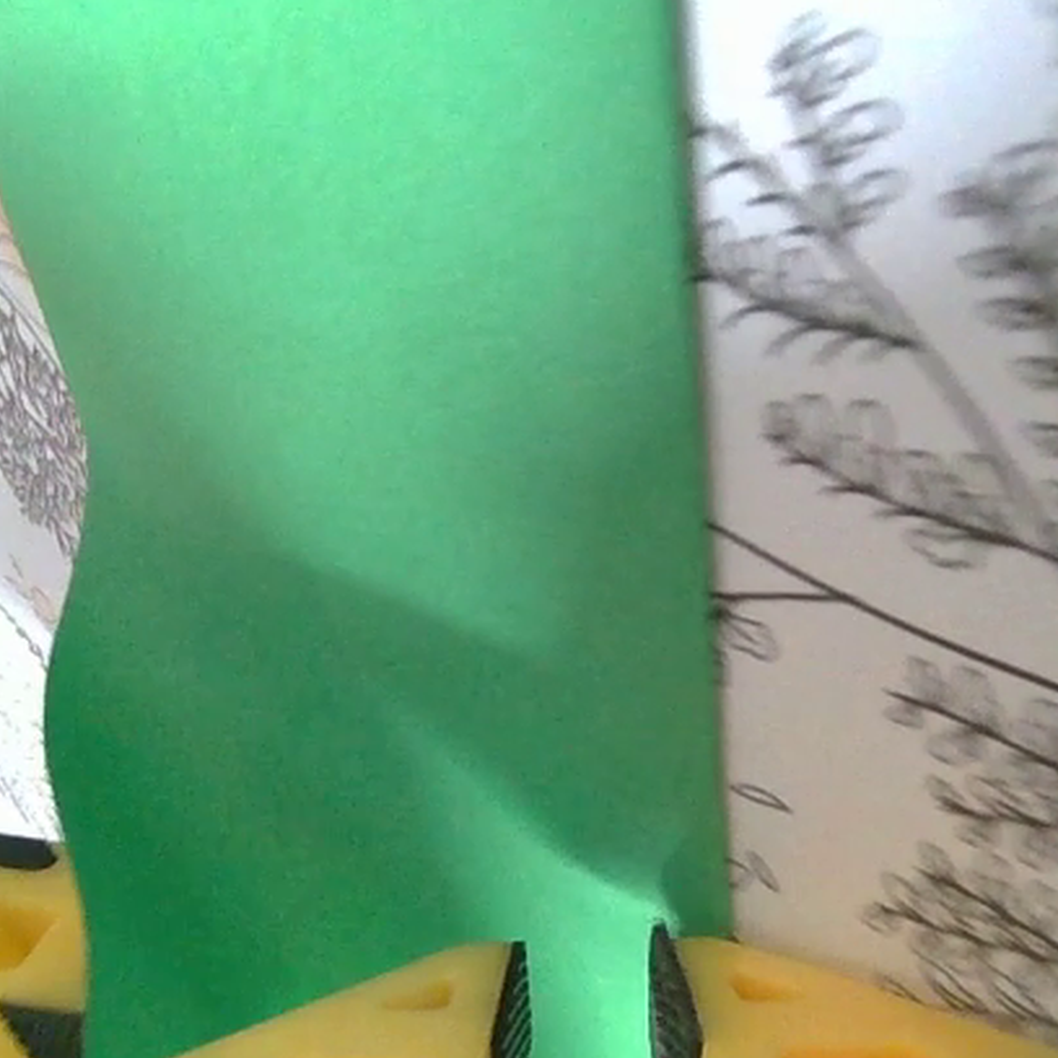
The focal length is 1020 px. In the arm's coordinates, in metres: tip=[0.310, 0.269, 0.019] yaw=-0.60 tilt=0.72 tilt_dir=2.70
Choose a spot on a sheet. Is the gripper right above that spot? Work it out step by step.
Sheet: at (369, 496)
Where the gripper would land: (636, 940)
Error right in the image ≈ -0.030 m
Error up in the image ≈ 0.039 m
Image right, in the arm's axes = (cos(yaw), sin(yaw)) = (cos(-0.60), sin(-0.60)) = (0.825, -0.565)
Image up, in the arm's axes = (-sin(yaw), cos(yaw)) = (0.565, 0.825)
Move = error right × image right + error up × image up = -0.030 × (0.825, -0.565) + 0.039 × (0.565, 0.825) = (-0.003, 0.049) m
Target = tip + move = (0.310, 0.269) + (-0.003, 0.049) = (0.307, 0.318) m
Distance to move = √((-0.003)² + 0.049²) = 0.049 m
Lined up (within 0.02 m)? 0.049 ≥ 0.02, so no
